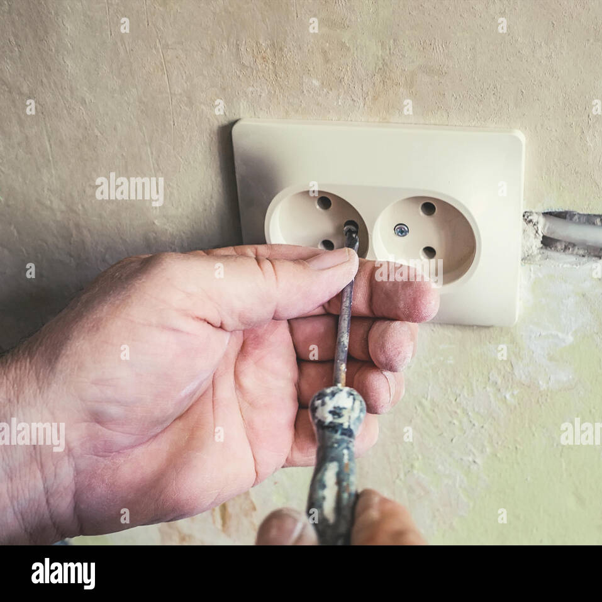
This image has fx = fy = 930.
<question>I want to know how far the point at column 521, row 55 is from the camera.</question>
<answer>367 mm</answer>
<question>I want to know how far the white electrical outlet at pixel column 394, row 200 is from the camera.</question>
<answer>386 mm</answer>
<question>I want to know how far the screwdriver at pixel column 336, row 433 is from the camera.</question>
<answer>342 mm</answer>
